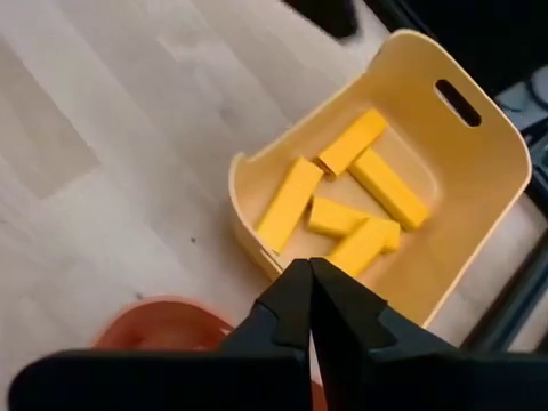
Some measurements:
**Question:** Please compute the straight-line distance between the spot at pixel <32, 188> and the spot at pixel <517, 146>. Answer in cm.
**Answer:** Approximately 33.7 centimetres

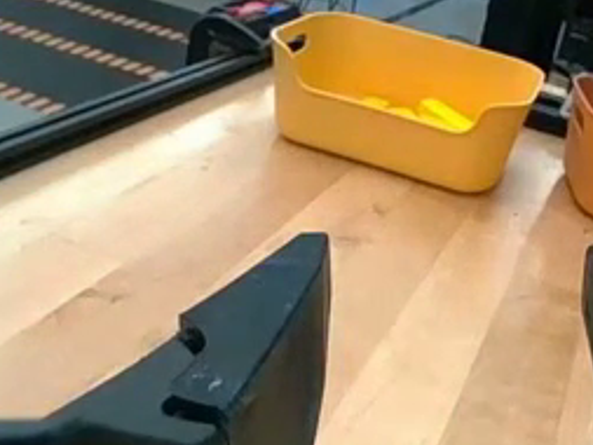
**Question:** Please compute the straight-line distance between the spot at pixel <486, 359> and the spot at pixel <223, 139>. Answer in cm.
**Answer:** Approximately 28.3 centimetres

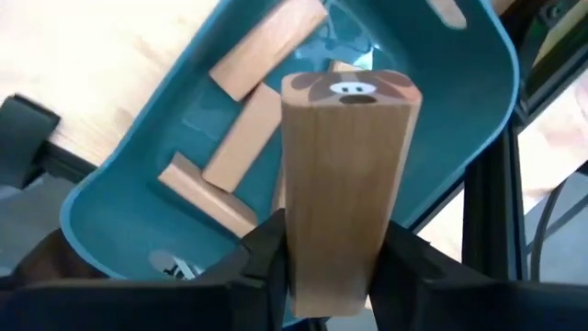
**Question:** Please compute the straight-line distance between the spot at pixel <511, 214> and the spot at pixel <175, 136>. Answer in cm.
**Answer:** Approximately 19.2 centimetres

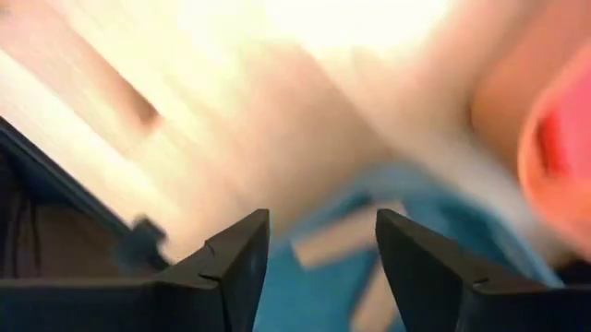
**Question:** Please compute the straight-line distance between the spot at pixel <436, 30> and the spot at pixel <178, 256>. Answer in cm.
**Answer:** Approximately 22.7 centimetres

